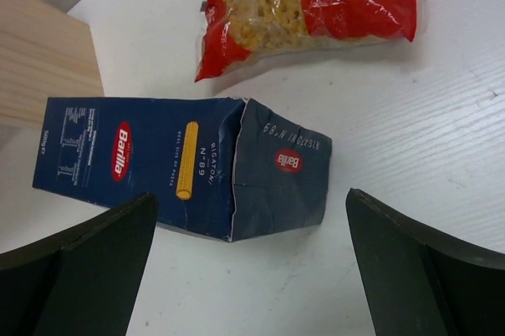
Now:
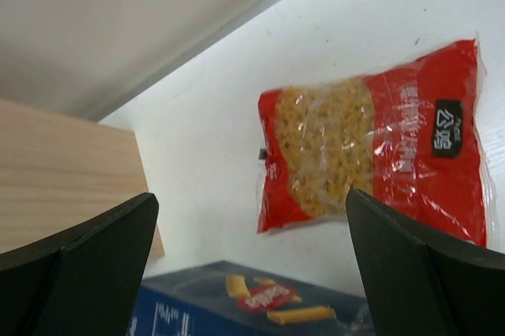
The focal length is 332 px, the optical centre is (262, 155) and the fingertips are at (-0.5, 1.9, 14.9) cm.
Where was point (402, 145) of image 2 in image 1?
out of view
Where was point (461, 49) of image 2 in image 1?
out of view
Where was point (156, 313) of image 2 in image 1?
[66, 117]
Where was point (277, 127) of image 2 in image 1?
out of view
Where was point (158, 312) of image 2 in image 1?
[67, 115]
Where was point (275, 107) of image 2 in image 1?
out of view
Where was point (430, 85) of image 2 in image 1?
out of view
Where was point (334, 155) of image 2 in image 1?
out of view
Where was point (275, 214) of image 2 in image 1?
[211, 55]
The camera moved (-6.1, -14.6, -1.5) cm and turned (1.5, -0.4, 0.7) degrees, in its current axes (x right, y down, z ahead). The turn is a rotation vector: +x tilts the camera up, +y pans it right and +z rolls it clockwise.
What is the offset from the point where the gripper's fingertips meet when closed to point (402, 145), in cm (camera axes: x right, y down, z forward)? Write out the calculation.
Match in image 1: out of view, so can't triangulate
Estimated depth ≈ 26.2 cm
Right of the camera = (x - centre x) * depth / focal length = (402 - 262) * 26.2 / 332 = 11.0 cm
Down from the camera = (y - centre y) * depth / focal length = (145 - 155) * 26.2 / 332 = -0.8 cm
From the fingertips = (right, down, depth) - fingertips = (11.0, -0.8, 26.2) - (-0.5, 1.9, 14.9) = (11.5, -2.7, 11.3) cm
Between the fingers? no
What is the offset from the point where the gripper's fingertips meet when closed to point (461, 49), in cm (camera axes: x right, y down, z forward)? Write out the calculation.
Match in image 1: out of view, so can't triangulate
Estimated depth ≈ 27.5 cm
Right of the camera ≈ 16.7 cm
Down from the camera ≈ -8.9 cm
From the fingertips = (right, down, depth) - fingertips = (16.7, -8.9, 27.5) - (-0.5, 1.9, 14.9) = (17.2, -10.8, 12.6) cm
Between the fingers? no
